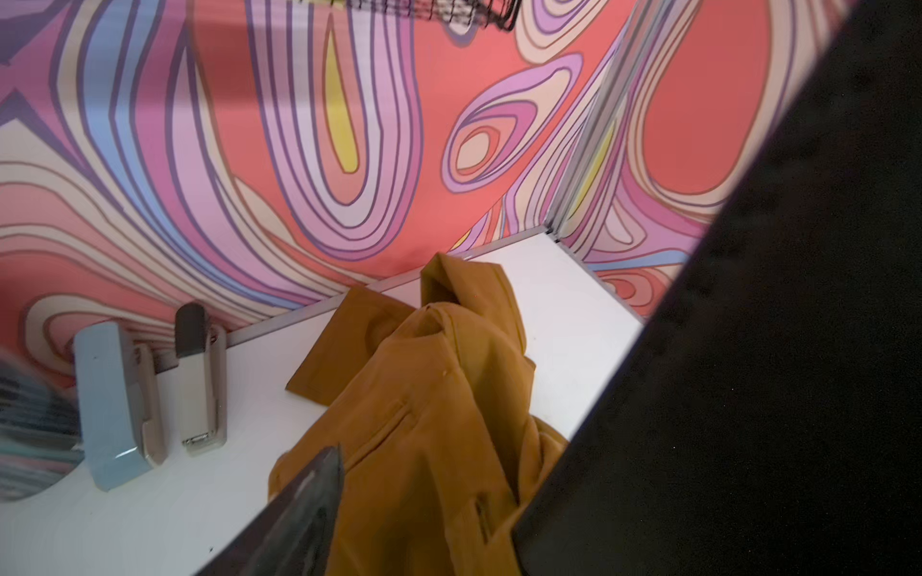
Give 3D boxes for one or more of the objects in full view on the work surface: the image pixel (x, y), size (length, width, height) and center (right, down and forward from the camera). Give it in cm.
1. light blue stapler: [118, 393], [14.3, 4.6, 6.8], [-33.7, 11.0, 32.6] cm
2. beige and black stapler: [200, 342], [14.2, 3.7, 6.0], [-28.5, 9.3, 35.9] cm

